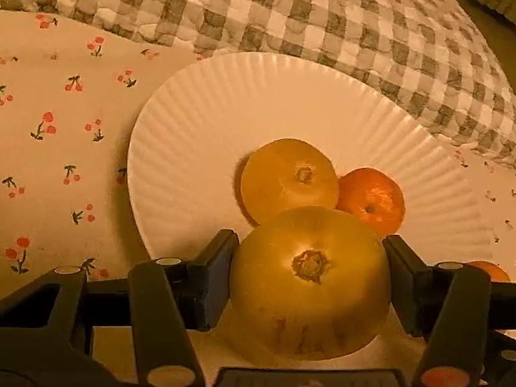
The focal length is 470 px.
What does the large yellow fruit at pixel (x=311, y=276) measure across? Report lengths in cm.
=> 4.4 cm
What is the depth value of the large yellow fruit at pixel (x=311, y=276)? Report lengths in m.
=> 0.118 m
